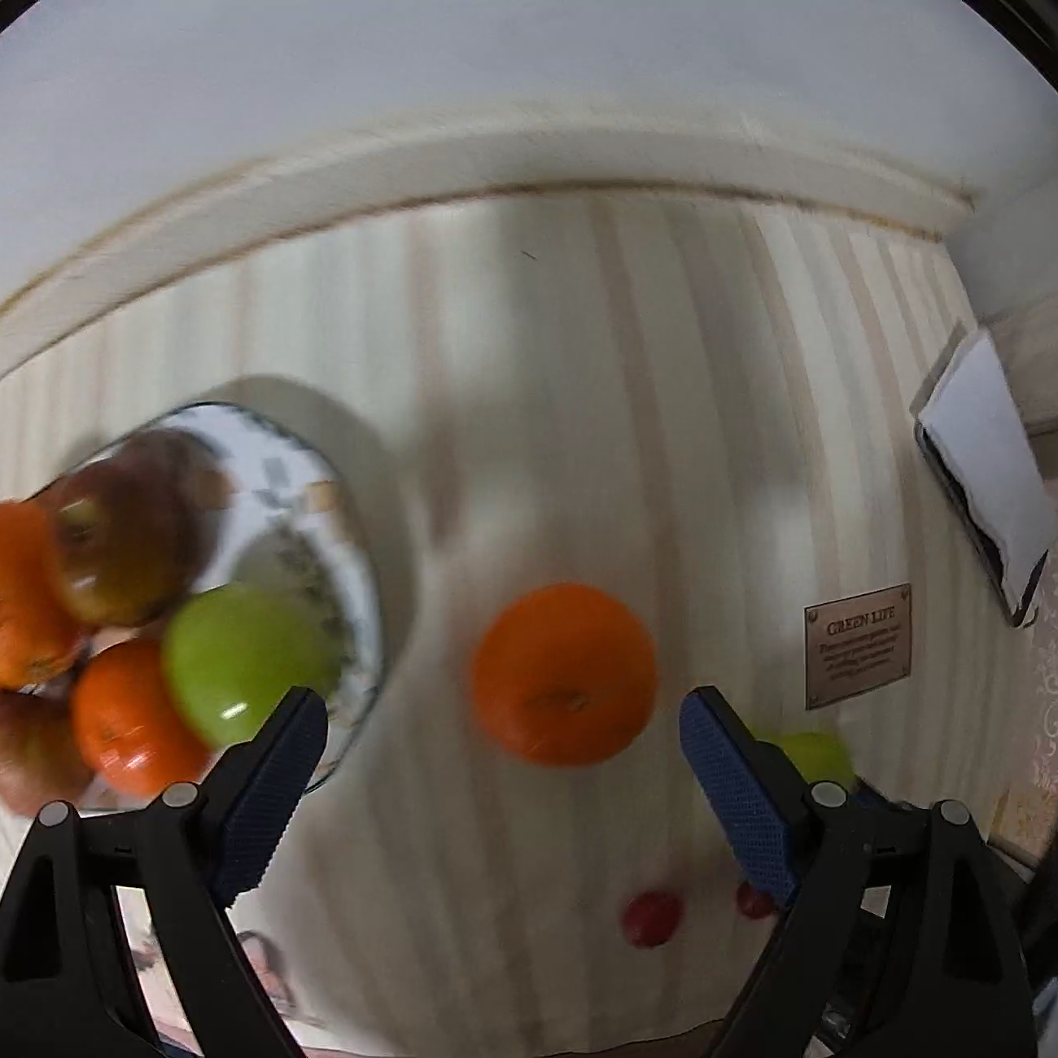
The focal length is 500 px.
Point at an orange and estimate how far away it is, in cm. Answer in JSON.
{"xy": [562, 670], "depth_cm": 14.0}
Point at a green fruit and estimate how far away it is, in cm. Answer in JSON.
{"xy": [237, 644], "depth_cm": 13.3}
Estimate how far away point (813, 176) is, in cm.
15.8
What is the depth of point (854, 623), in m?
0.185
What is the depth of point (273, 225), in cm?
17.2
